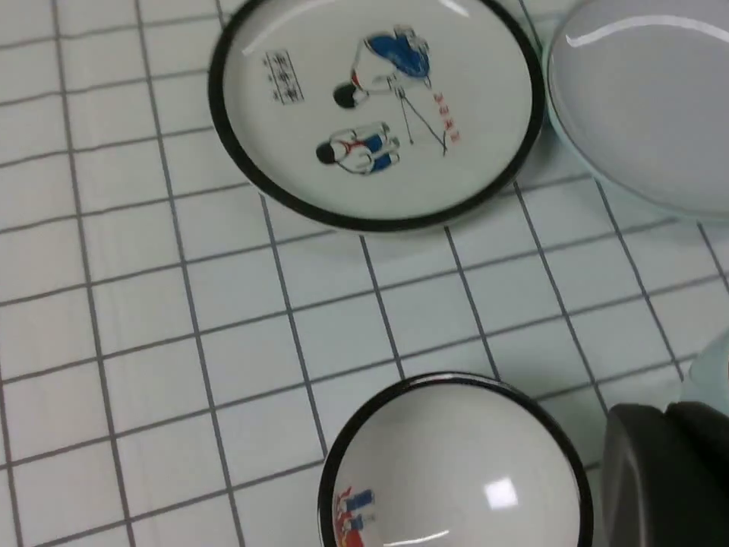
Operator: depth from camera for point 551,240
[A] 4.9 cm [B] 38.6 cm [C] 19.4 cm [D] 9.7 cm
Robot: B
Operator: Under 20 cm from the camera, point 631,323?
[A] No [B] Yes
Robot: A
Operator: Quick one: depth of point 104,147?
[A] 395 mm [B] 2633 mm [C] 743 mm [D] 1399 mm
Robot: A
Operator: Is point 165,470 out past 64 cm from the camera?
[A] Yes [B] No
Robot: B
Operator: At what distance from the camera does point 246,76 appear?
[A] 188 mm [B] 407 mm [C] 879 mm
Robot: B
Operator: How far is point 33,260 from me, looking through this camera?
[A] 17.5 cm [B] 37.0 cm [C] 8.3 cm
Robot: B
